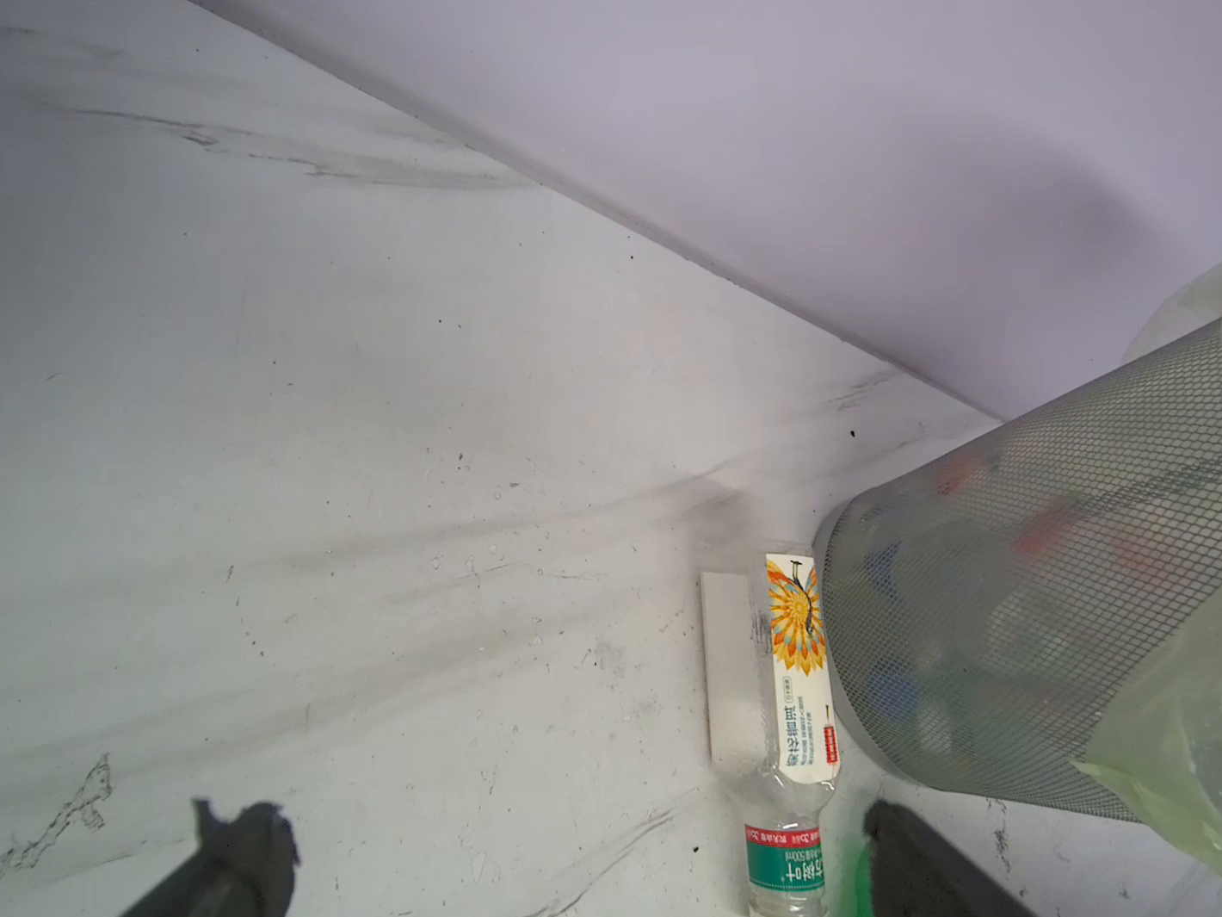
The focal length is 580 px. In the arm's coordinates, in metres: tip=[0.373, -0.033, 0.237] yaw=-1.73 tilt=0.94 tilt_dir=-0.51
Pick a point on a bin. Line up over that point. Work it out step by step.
Bin: at (1113, 580)
Where the gripper would land: (394, 789)
Gap right in the picture ≈ 0.267 m
Gap up in the picture ≈ 0.078 m
Picture right, in the arm's axes = (cos(yaw), sin(yaw)) = (cos(-1.73), sin(-1.73)) = (-0.159, -0.987)
Picture up, in the arm's axes = (-sin(yaw), cos(yaw)) = (0.987, -0.159)
Move = gap right × picture right + gap up × picture up = 0.267 × (-0.159, -0.987) + 0.078 × (0.987, -0.159) = (0.035, -0.276) m
Target = tip + move = (0.373, -0.033) + (0.035, -0.276) = (0.408, -0.309) m
Length of the move = √(0.035² + (-0.276)²) = 0.278 m
Already lined up (within 0.02 m)? 0.278 ≥ 0.02, so no
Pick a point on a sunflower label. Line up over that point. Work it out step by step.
Sunflower label: at (792, 716)
Where the gripper would land: (394, 789)
Gap right in the picture ≈ 0.193 m
Gap up in the picture ≈ 0.032 m
Picture right, in the arm's axes = (cos(yaw), sin(yaw)) = (cos(-1.73), sin(-1.73)) = (-0.159, -0.987)
Picture up, in the arm's axes = (-sin(yaw), cos(yaw)) = (0.987, -0.159)
Move = gap right × picture right + gap up × picture up = 0.193 × (-0.159, -0.987) + 0.032 × (0.987, -0.159) = (0.001, -0.196) m
Target = tip + move = (0.373, -0.033) + (0.001, -0.196) = (0.374, -0.229) m
Length of the move = √(0.001² + (-0.196)²) = 0.196 m
Already lined up (within 0.02 m)? 0.196 ≥ 0.02, so no
